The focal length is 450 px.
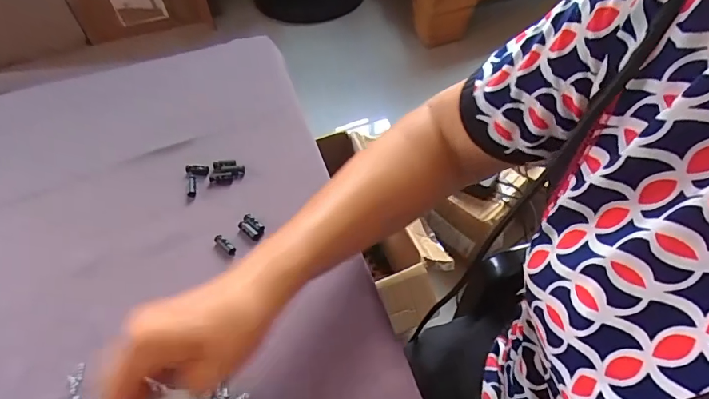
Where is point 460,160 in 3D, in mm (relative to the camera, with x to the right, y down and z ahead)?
(87, -32, 371)

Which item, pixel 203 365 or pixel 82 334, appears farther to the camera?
pixel 82 334

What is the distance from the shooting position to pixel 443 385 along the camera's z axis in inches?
17.85

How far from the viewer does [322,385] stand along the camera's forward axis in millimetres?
360

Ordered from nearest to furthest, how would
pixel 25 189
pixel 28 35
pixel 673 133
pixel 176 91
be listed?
pixel 673 133
pixel 25 189
pixel 176 91
pixel 28 35

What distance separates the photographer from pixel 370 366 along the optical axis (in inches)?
14.65

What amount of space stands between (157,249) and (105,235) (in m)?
0.056

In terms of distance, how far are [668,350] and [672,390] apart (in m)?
0.018

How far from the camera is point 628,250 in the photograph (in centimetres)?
23.1

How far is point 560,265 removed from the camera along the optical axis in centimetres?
27.1

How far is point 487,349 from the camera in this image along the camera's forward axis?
458mm

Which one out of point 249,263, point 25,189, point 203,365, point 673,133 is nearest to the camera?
point 673,133

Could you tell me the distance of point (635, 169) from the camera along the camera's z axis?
0.236 m

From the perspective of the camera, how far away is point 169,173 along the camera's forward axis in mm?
508

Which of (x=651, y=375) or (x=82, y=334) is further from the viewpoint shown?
(x=82, y=334)

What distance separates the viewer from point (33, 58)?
5.007 ft

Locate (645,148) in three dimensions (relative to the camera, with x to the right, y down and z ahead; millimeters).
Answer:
(146, -26, 226)

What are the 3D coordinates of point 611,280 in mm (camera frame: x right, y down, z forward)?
(138, 43, 239)

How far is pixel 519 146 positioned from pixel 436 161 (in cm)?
6.8

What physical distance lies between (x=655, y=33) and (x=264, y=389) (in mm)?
349

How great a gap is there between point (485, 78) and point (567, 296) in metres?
0.161

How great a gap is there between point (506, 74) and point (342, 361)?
25.6 cm

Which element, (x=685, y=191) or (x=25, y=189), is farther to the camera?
(x=25, y=189)
